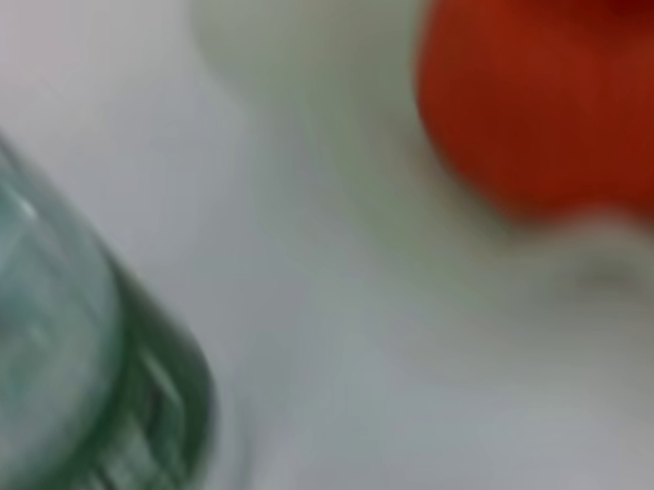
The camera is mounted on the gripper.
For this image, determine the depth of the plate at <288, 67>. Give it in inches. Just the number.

9.6

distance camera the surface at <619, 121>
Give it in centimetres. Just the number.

20.9

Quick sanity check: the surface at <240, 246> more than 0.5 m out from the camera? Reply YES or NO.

NO.

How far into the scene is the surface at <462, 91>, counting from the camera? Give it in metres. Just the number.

0.223

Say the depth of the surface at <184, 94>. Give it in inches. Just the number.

12.0

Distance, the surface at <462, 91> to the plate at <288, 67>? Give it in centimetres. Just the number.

4.5

